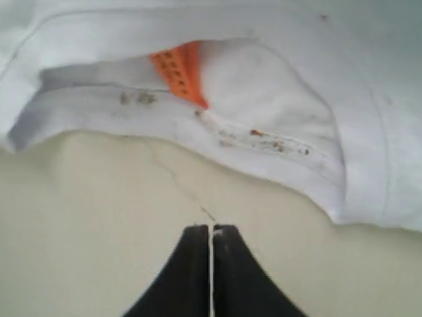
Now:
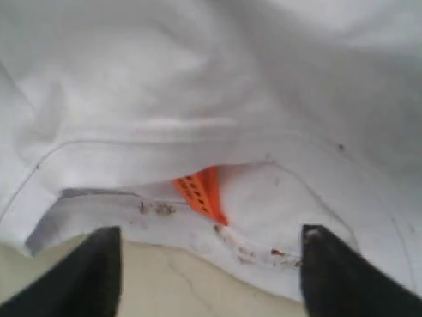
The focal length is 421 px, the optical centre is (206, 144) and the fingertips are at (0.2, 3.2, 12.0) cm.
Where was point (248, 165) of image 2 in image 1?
[230, 42]
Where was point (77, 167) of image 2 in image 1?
[55, 44]
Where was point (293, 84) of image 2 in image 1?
out of view
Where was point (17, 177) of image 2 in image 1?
out of view
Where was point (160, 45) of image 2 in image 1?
out of view
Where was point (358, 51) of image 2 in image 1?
out of view
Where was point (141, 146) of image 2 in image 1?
[120, 13]
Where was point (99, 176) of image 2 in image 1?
[76, 52]
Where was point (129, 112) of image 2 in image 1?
out of view
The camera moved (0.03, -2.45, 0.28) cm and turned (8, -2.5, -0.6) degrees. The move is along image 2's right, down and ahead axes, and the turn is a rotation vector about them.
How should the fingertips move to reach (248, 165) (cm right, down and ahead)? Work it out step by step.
Same point in image 1: (230, 42)
Lens distortion: small
Corrected for the turn = (230, 42) rotated by (-8, 2.5, 0.6) degrees = (248, 103)
Disparity in y = 103 − 165 = -62 px
Pixels from centre = 103 − 144 = -41 px
Depth = (focal length × move down − pixels from centre × move ahead) ÷ disparity = (421 × (-2.45) − (-41) × 0.28) ÷ (-62) = (-1031.45 − (-11.48)) ÷ (-62) = -1019.97 ÷ (-62) = 16.5 cm
Right of the camera = (x − centre x) × depth ÷ focal length = (248 − 206) × 16.5 ÷ 421 = 1.6 cm
Down from the camera = (y − centre y) × depth ÷ focal length = (165 − 144) × 16.5 ÷ 421 = 0.8 cm
Offset = (right, down, depth) − fingertips = (1.6, 0.8, 16.5) − (0.2, 3.2, 12.0) = (1.4, -2.4, 4.5) cm
Between the fingers? no
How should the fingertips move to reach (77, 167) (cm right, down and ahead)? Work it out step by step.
Same point in image 1: (55, 44)
Lens distortion: small
Corrected for the turn = (55, 44) rotated by (-8, 2.5, 0.6) degrees = (79, 104)
Disparity in y = 104 − 167 = -63 px
Pixels from centre = 104 − 144 = -40 px
Depth = (focal length × move down − pixels from centre × move ahead) ÷ disparity = (421 × (-2.45) − (-40) × 0.28) ÷ (-63) = (-1031.45 − (-11.2)) ÷ (-63) = -1020.25 ÷ (-63) = 16.2 cm
Right of the camera = (x − centre x) × depth ÷ focal length = (77 − 206) × 16.2 ÷ 421 = -5.0 cm
Down from the camera = (y − centre y) × depth ÷ focal length = (167 − 144) × 16.2 ÷ 421 = 0.9 cm
Offset = (right, down, depth) − fingertips = (-5.0, 0.9, 16.2) − (0.2, 3.2, 12.0) = (-5.2, -2.3, 4.2) cm
Between the fingers? no
